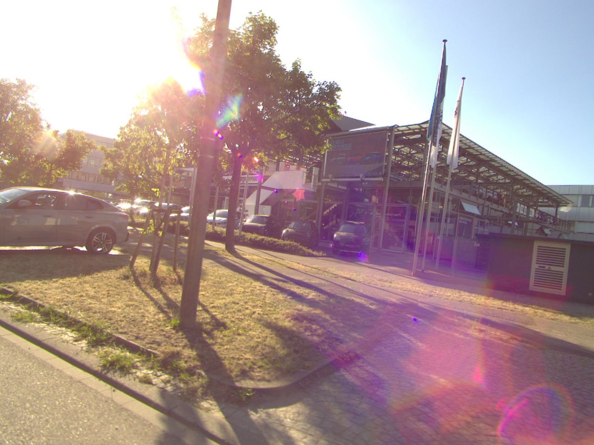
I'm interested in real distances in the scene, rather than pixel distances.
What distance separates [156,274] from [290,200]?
25.6 metres

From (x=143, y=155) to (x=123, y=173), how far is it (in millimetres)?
16615

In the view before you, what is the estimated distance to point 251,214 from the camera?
28.0 metres

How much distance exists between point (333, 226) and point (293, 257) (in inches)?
781

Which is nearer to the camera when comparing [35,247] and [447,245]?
[35,247]

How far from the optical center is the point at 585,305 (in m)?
10.4

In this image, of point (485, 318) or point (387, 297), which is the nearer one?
point (485, 318)

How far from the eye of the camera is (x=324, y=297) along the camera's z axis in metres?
7.53

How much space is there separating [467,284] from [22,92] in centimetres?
2911

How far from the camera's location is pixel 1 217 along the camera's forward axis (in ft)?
27.4

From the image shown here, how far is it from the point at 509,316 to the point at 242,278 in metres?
5.85

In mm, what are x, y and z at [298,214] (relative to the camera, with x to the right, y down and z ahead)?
(150, -639, 31542)

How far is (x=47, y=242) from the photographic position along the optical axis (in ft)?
30.1

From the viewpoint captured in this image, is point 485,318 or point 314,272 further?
point 314,272

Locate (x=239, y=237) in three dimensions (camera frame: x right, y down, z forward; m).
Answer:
(-2.79, 0.71, 18.35)

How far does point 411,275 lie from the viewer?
1357cm

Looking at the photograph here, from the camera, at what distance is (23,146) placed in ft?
82.0

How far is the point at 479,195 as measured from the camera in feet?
89.5

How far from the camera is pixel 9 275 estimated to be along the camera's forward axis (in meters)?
6.48

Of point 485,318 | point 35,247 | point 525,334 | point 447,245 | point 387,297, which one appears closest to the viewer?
point 525,334

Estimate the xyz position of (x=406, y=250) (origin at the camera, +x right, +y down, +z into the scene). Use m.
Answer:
(7.09, 1.71, 23.64)

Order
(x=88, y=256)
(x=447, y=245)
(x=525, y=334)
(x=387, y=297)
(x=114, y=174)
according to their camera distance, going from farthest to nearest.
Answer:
1. (x=114, y=174)
2. (x=447, y=245)
3. (x=88, y=256)
4. (x=387, y=297)
5. (x=525, y=334)

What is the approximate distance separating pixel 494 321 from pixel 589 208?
57.2 meters
